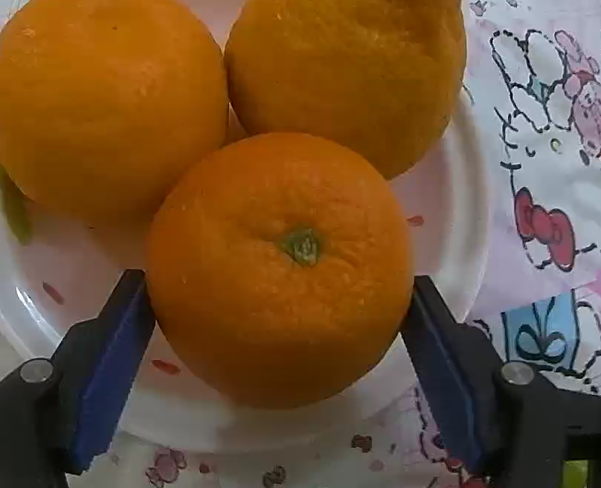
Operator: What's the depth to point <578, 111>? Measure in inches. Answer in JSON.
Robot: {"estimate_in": 8.5}
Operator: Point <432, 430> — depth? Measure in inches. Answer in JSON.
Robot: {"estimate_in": 6.6}
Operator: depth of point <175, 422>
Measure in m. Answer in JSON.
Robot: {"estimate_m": 0.129}
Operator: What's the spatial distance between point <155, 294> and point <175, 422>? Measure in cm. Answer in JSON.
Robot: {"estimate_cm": 5.5}
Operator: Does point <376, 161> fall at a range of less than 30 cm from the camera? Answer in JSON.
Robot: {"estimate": true}
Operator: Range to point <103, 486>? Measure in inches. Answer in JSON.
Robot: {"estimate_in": 5.4}
